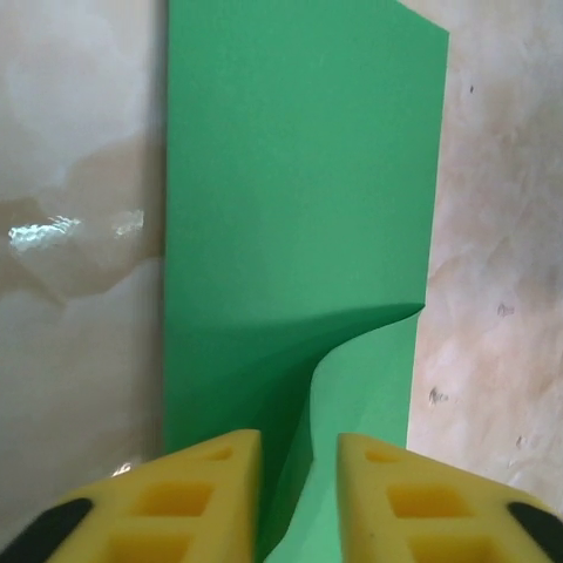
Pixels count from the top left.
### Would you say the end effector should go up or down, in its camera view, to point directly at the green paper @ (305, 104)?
up

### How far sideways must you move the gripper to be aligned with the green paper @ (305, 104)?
right 0.1 cm

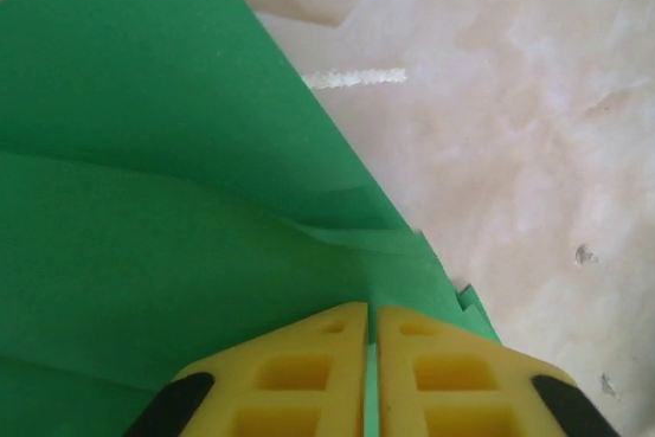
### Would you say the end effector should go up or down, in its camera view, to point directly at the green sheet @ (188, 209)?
up

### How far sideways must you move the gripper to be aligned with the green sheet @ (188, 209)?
left 3.2 cm

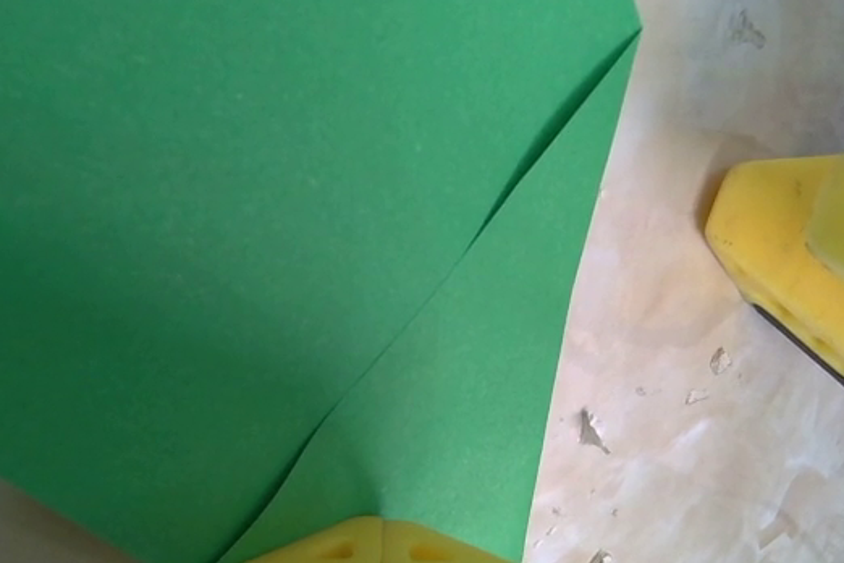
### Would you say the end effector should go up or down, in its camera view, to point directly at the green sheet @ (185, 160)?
up

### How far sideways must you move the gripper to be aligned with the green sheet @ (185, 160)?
left 2.0 cm

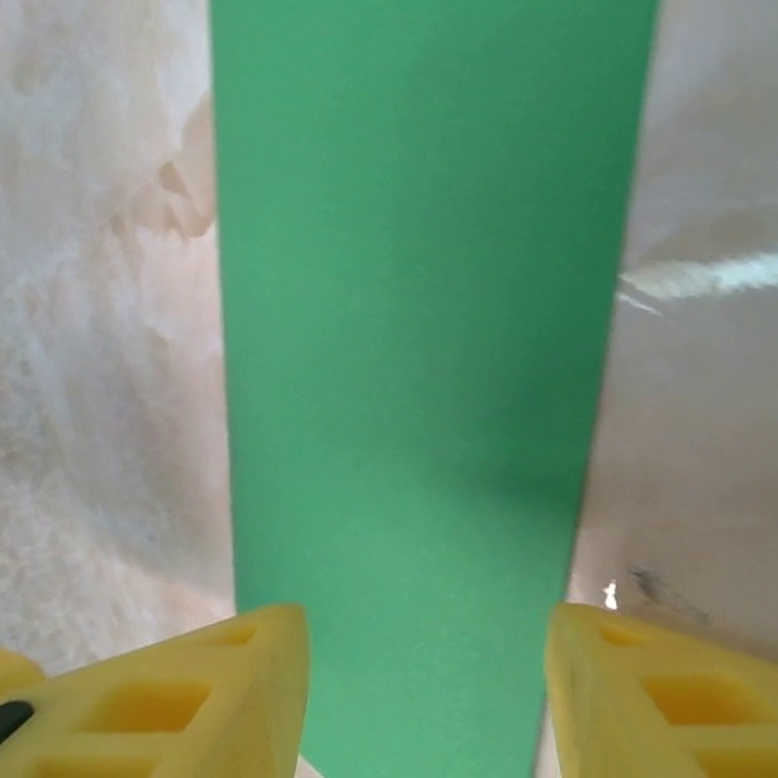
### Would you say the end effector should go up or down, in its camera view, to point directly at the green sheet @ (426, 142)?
up

